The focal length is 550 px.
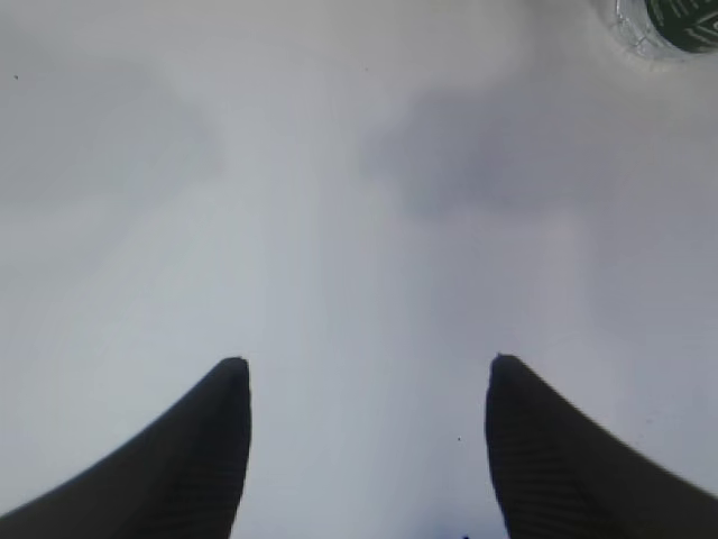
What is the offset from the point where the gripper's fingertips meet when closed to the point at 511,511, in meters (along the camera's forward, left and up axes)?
(-0.015, -0.026, -0.017)

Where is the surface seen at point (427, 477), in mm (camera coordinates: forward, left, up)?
(281, -35, -115)

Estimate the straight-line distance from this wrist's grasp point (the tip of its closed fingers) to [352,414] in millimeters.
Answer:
161

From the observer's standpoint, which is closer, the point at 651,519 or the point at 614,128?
the point at 651,519

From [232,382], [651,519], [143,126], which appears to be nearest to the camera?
[651,519]

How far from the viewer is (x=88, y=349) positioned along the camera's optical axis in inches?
10.14

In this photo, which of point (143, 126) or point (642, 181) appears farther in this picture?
point (642, 181)

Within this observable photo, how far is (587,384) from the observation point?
0.285 meters

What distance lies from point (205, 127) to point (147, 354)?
10.9 cm

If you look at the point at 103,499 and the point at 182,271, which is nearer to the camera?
the point at 103,499

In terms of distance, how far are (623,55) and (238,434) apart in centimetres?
25.9

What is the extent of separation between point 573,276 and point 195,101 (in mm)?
202

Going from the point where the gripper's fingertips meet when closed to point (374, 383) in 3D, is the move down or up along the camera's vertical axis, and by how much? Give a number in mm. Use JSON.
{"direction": "down", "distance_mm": 34}

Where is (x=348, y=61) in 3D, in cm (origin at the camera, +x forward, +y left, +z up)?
(25.9, 0.5, 8.9)

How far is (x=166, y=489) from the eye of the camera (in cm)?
7.4

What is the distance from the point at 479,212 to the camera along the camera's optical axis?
10.68 inches

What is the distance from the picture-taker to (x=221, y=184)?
0.257 metres

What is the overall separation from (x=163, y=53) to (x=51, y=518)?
22.6 cm

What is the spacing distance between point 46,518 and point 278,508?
229 millimetres

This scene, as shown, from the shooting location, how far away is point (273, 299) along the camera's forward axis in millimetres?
264

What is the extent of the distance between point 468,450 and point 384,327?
7.8 centimetres

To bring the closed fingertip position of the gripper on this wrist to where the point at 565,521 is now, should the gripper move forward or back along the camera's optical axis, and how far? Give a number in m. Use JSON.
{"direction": "back", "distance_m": 0.041}

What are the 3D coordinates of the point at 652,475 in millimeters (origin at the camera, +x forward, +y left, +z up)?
(75, -39, -30)

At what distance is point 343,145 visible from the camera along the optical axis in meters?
0.262

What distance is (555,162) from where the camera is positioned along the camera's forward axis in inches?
10.75

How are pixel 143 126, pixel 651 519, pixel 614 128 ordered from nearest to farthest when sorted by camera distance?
pixel 651 519 → pixel 143 126 → pixel 614 128

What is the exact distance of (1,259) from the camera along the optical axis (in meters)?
0.250
